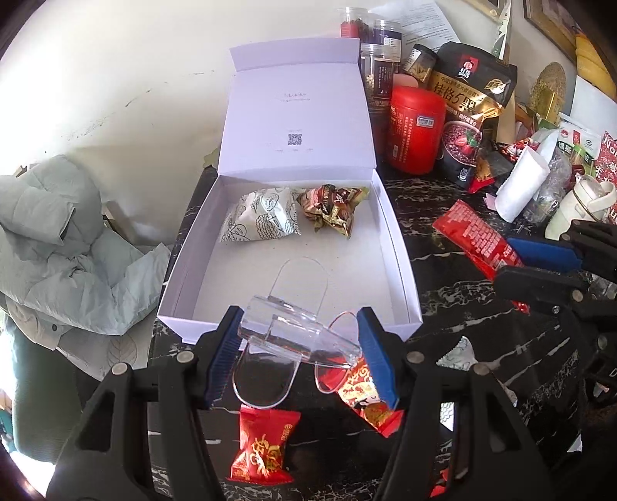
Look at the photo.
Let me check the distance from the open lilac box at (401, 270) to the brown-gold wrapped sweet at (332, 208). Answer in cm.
Close to 10.4 cm.

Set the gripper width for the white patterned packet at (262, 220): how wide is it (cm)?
Maybe 6.1 cm.

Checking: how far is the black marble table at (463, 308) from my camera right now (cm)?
Approximately 21.7 cm.

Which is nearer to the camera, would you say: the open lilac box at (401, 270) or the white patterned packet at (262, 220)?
The open lilac box is nearer.

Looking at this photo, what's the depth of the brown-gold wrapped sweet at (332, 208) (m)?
That's 0.265 m.

